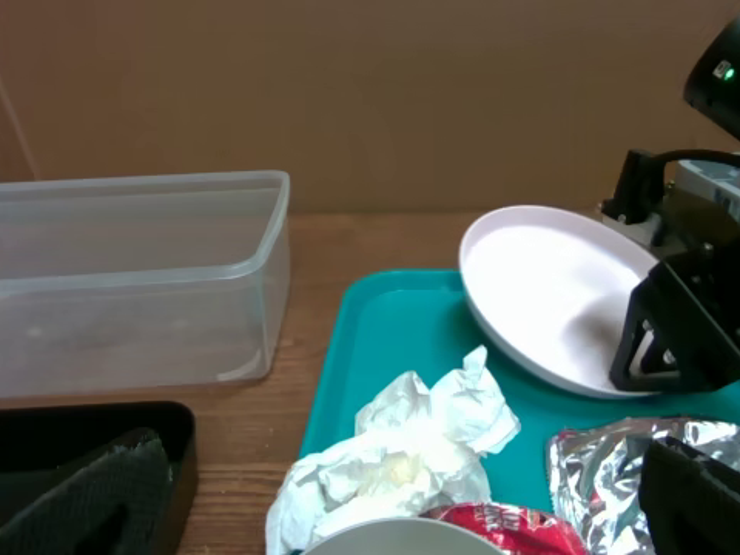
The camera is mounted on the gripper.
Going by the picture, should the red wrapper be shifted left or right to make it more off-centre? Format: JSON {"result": "right"}
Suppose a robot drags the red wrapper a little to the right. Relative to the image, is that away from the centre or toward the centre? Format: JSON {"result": "away from the centre"}
